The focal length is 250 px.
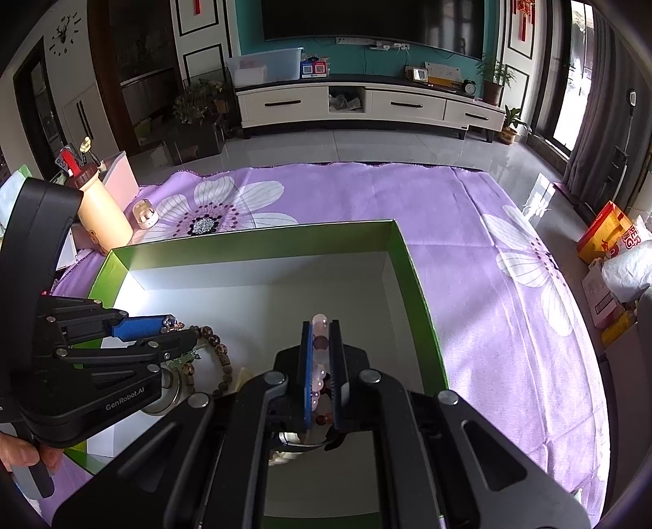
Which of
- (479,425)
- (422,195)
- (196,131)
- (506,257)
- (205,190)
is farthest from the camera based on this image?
(196,131)

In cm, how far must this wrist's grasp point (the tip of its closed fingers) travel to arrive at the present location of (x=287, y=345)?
8.7

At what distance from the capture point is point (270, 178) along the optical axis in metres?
0.379

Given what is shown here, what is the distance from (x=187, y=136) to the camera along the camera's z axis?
1319 millimetres

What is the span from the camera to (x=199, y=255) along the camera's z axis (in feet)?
0.677

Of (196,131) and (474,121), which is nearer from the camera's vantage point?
(196,131)

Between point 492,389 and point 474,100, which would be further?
point 474,100

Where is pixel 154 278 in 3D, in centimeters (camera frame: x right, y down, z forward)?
(-18.1, 1.5, 22.7)

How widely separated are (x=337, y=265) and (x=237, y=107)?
1.714 m

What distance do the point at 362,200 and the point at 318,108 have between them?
1.459 meters

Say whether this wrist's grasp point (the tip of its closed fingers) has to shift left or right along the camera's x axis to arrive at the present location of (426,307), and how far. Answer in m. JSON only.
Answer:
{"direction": "right", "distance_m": 0.062}

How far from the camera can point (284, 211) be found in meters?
0.324

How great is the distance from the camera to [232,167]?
133.1 centimetres

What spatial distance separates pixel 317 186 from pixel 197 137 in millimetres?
1455

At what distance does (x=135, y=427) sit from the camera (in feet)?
0.472

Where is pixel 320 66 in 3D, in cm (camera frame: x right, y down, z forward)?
(-0.6, -132.1, 128.3)

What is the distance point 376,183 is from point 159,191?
1.247ft

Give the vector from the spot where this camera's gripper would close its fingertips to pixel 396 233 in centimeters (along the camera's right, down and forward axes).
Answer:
(5.6, -6.1, 5.6)

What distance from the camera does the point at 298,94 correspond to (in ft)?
4.414

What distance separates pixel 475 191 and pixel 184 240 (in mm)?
419

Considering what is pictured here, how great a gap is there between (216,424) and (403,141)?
1782mm

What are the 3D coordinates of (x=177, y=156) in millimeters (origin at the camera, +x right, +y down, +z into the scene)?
(-994, -746, 1404)

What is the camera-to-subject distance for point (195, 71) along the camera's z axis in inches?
50.90

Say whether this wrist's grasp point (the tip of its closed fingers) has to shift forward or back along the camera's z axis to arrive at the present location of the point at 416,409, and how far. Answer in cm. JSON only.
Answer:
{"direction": "back", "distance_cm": 6.0}

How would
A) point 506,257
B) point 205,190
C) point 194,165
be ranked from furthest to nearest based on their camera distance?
1. point 194,165
2. point 205,190
3. point 506,257

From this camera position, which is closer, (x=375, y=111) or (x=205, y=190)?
(x=205, y=190)

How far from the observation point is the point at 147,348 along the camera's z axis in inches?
4.56
